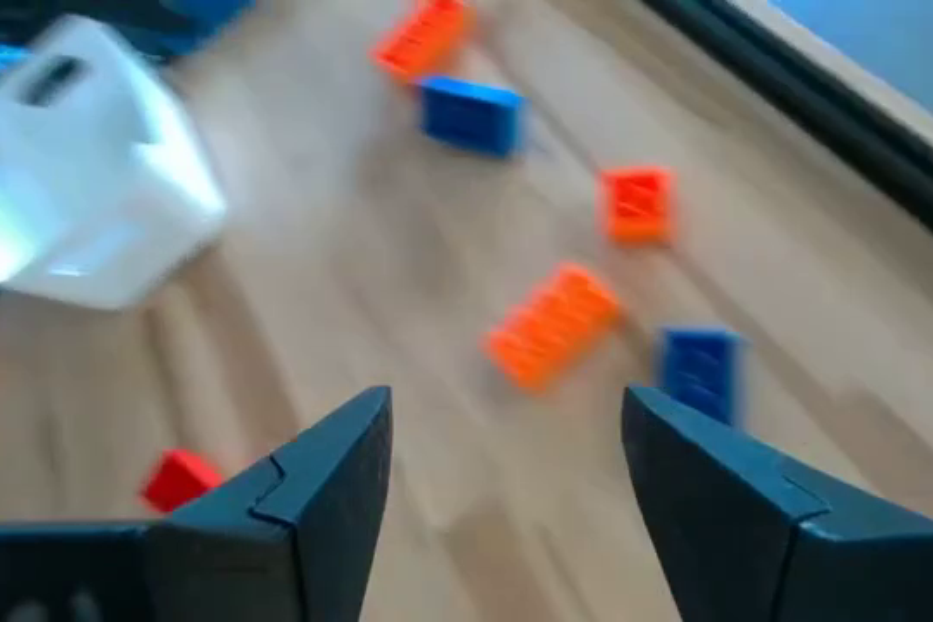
Question: Please say if the orange block at x=550, y=329 is on the left or right of the tool.
Answer: right

Question: Operator question: is the red block at x=182, y=481 to the gripper's left in this view? True or false?
Answer: true

Question: What offset, measured in the gripper's frame, separates the fingertips from the blue block at x=470, y=111?
Answer: 0.2 inches left / 2.0 inches up / 10.3 inches forward

Question: Tell me how much farther the gripper must advance to line up with the orange block at x=550, y=329.
Answer: 6.6 inches

Question: From the camera's perspective on the wrist, up or down to point at the red block at x=182, y=481?
Answer: down

